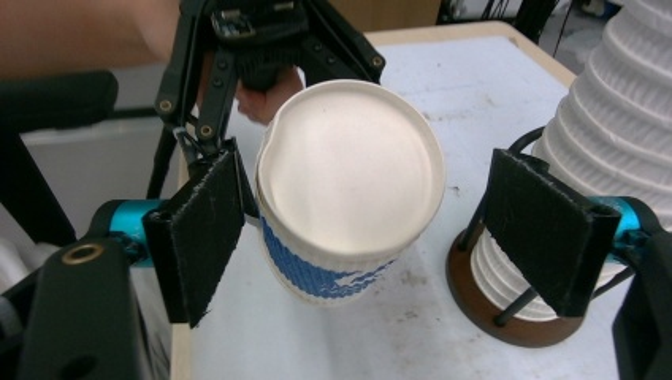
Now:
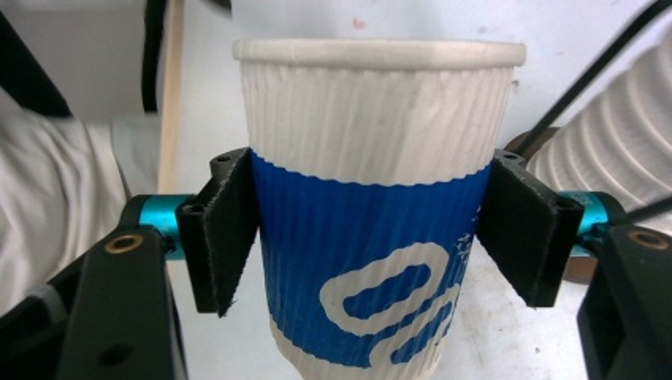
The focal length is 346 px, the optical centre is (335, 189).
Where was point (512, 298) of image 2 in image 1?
[479, 367]
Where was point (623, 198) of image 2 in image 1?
hidden
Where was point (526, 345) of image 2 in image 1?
out of view
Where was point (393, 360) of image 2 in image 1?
out of view
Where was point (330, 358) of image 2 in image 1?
out of view
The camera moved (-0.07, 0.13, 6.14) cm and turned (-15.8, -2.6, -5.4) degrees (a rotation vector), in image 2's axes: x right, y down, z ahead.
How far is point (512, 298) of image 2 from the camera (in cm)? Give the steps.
In image 1: (479, 367)
Lens distortion: small
Corrected for the turn = (479, 367) rotated by (15.8, 2.6, 5.4) degrees = (471, 273)
Shift in x = 471 - 512 = -41 px
Pixels from centre = 471 - 335 = 136 px
Depth = (focal length * move right - pixels from centre * move ahead) / shift = (346 * (-0.07) - 136 * 6.14) / (-41) = (-24.22 - 835.04) / (-41) = -859.26 / (-41) = 21.0 cm
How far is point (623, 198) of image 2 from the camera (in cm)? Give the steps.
In image 1: hidden, so can't triangulate
Depth ~ 15.5 cm
